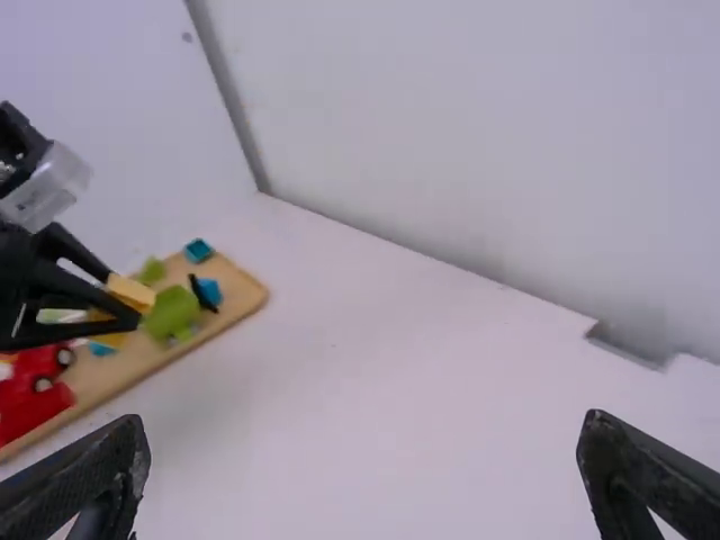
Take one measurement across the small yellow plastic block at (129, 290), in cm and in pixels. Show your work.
True size ~ 3.3 cm
Endpoints: (108, 278), (152, 305)
Size in pixels = sqrt((152 - 108)**2 + (305 - 278)**2) = 52 px
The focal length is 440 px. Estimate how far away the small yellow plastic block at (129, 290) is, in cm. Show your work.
Distance = focal length * true size / size in pixels = 440 * 3.3 / 52 = 27.9 cm
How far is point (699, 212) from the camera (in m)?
0.32
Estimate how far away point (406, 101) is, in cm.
49.6
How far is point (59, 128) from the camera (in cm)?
67.4
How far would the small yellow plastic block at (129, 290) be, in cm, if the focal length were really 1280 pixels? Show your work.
Distance = focal length * true size / size in pixels = 1280 * 3.3 / 52 = 81.2 cm
